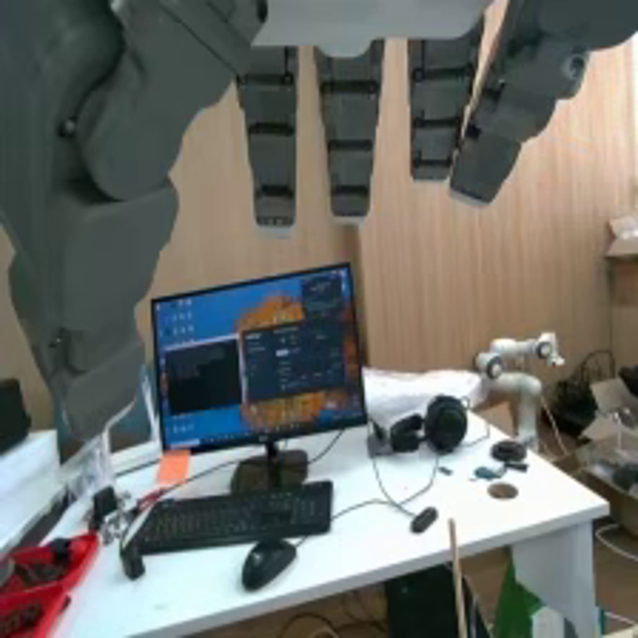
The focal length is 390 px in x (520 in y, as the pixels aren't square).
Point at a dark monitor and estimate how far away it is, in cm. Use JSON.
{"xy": [272, 360], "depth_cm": 103.6}
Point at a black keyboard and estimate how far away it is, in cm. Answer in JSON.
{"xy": [306, 511], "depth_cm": 84.4}
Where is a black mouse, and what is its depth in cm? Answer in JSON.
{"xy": [266, 559], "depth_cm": 69.5}
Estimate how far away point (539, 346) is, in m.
2.63
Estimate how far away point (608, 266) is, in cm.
293.0
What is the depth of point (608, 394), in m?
2.36
